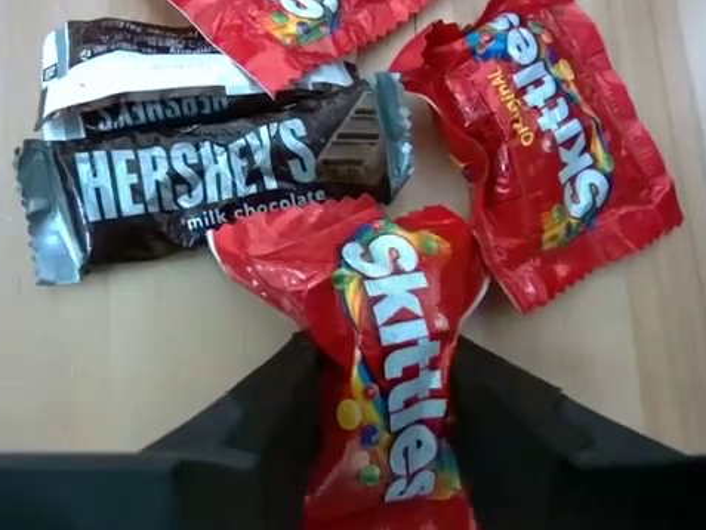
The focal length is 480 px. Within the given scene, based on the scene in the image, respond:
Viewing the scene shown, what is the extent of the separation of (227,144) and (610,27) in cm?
11.7

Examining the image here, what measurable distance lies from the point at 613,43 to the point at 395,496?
0.448ft

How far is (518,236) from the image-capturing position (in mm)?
117

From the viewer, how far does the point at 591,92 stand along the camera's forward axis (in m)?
0.125

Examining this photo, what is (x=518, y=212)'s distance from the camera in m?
0.116

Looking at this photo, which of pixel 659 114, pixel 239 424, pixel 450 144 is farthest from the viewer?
pixel 659 114

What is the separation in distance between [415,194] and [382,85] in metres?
0.028

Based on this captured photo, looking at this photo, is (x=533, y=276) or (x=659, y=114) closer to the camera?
(x=533, y=276)

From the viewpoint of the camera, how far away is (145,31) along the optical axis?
0.108 metres

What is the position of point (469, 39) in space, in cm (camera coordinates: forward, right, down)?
(11.4, 2.7, -5.3)

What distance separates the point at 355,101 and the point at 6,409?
0.332 feet

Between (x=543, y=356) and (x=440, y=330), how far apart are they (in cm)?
5.0

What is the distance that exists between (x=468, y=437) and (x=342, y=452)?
2.3cm

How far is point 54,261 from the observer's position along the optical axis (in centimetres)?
9.9

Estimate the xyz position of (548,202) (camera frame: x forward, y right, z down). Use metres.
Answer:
(0.117, 0.047, -0.015)

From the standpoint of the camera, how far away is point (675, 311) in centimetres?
13.3

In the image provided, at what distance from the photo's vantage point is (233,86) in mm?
105

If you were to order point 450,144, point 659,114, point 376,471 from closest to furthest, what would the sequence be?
point 376,471 < point 450,144 < point 659,114

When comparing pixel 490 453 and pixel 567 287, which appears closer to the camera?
pixel 490 453

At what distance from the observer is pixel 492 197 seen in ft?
0.379

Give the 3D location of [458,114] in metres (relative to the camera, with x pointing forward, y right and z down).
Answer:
(0.113, 0.024, -0.035)

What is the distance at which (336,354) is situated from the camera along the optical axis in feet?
0.284

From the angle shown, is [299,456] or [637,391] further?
[637,391]
